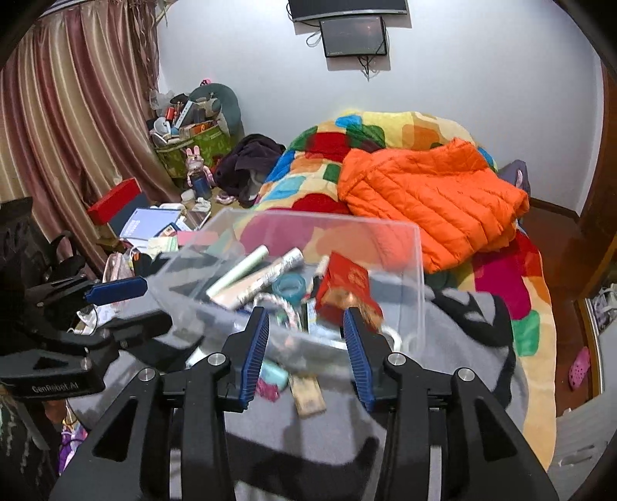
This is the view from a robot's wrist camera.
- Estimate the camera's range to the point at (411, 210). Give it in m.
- 0.451 meters
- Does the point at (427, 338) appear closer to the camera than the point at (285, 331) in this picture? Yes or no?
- no
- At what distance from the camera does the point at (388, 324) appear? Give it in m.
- 0.235 meters
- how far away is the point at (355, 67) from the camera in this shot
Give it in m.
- 1.169 meters
